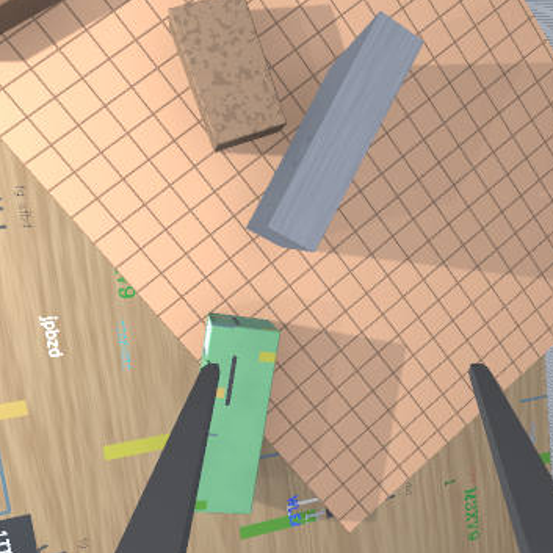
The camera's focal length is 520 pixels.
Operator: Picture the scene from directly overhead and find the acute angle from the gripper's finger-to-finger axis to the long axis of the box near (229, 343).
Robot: Approximately 80°
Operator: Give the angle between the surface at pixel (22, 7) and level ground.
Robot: Approximately 90°
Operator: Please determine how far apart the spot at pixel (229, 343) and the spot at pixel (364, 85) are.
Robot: Approximately 7.1 inches
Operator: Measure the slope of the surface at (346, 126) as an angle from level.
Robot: Approximately 0°
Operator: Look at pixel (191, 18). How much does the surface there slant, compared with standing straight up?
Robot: Approximately 90°
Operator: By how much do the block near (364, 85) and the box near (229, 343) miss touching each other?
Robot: Approximately 2.2 inches
